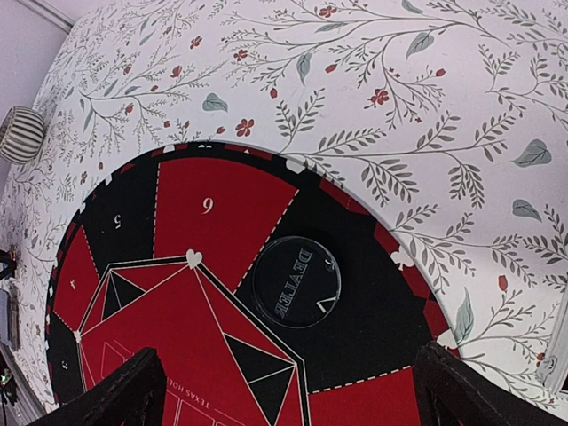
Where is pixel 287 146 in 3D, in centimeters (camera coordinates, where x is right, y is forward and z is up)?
(0.1, 21.8, 4.7)

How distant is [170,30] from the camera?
31.0 cm

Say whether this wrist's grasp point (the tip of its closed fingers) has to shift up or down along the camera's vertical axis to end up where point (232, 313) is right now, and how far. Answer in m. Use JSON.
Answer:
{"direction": "down", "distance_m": 0.021}

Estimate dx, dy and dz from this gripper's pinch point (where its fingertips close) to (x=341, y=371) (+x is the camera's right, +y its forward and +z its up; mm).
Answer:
(34, 79, -49)

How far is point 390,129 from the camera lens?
19.2 cm

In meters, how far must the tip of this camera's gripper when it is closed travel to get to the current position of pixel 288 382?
0.110

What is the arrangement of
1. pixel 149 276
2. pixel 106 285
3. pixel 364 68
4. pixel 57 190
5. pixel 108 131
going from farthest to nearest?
pixel 57 190 → pixel 108 131 → pixel 106 285 → pixel 149 276 → pixel 364 68

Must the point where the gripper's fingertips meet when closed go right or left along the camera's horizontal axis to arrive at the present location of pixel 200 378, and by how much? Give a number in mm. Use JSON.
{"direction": "left", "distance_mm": 69}

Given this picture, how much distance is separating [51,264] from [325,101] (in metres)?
0.394

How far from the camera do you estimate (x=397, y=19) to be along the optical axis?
8.02 inches

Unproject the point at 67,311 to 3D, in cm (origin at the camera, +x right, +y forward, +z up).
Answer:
(-26.7, 29.0, -12.3)

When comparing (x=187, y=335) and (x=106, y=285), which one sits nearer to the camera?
(x=187, y=335)

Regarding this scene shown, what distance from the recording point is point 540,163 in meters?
0.148

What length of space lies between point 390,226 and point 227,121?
15.6 cm

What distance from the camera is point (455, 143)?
0.570ft

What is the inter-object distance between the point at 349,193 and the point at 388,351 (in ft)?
0.344

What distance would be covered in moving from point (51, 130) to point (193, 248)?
0.405 metres

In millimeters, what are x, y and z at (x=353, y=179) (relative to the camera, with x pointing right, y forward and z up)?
(45, 196, 21)

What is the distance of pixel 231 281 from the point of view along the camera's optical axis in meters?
0.213

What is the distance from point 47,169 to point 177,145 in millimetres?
301

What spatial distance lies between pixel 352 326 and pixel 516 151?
0.516 feet

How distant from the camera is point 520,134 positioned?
0.513 ft

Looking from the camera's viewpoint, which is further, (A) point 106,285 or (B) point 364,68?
(A) point 106,285

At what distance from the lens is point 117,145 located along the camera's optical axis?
0.982ft

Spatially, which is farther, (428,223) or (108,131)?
(108,131)

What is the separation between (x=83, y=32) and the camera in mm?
446

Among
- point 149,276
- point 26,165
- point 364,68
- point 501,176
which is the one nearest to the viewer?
point 501,176
